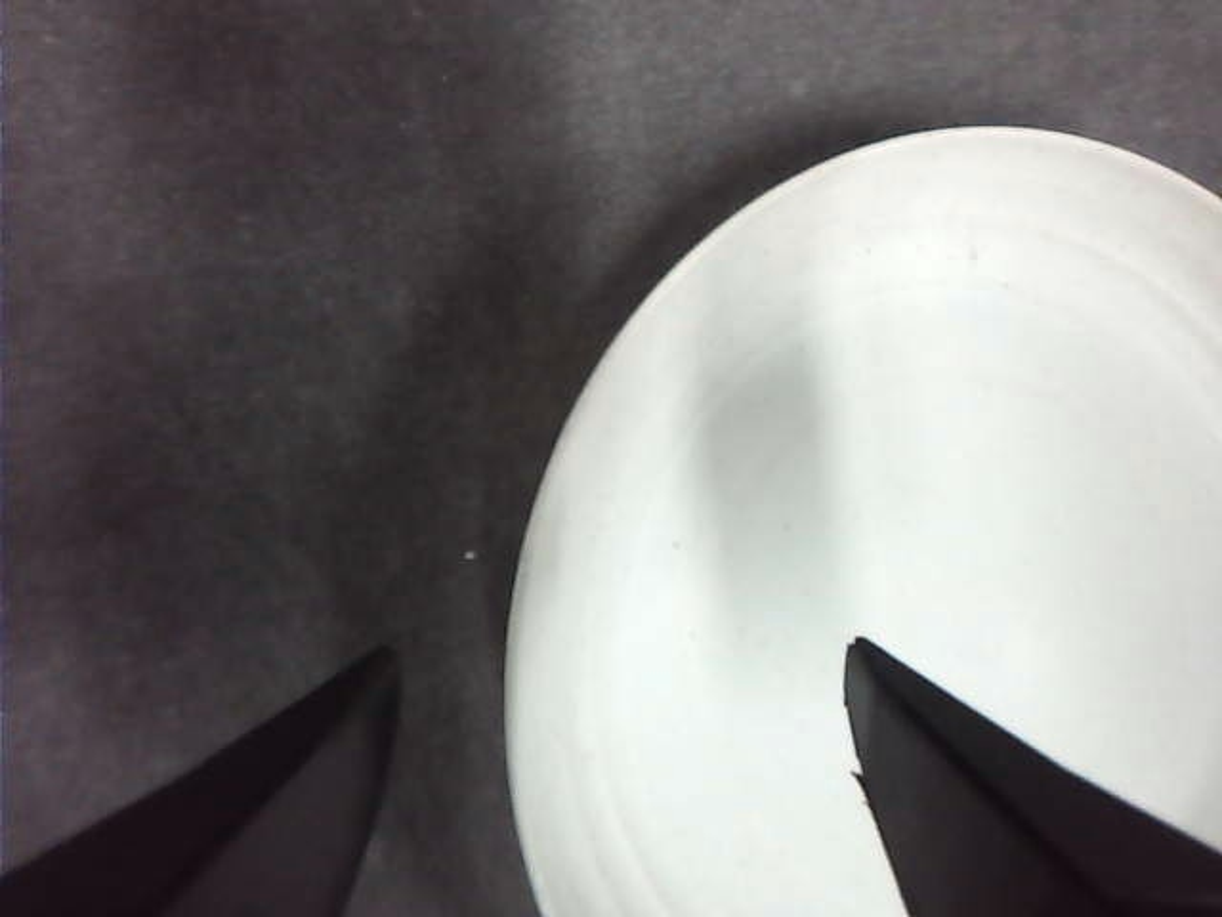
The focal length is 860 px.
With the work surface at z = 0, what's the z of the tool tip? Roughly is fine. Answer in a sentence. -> The tool tip's height over the work surface is 5 cm.
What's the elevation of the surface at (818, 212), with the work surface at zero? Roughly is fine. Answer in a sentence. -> Measured up from the work surface, the surface at (818, 212) is at 2 cm.
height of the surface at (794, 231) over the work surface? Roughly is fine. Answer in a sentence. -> Measured up from the work surface, the surface at (794, 231) is at 2 cm.
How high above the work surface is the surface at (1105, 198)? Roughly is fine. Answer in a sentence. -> Measured up from the work surface, the surface at (1105, 198) is at 2 cm.
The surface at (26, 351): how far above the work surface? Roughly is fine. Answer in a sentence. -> Relative to the work surface, the height of the surface at (26, 351) is 0 cm.
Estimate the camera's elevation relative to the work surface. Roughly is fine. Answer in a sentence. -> The lens's height over the work surface is 17 cm.
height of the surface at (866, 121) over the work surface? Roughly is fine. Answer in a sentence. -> The surface at (866, 121) is 0 cm above the work surface.
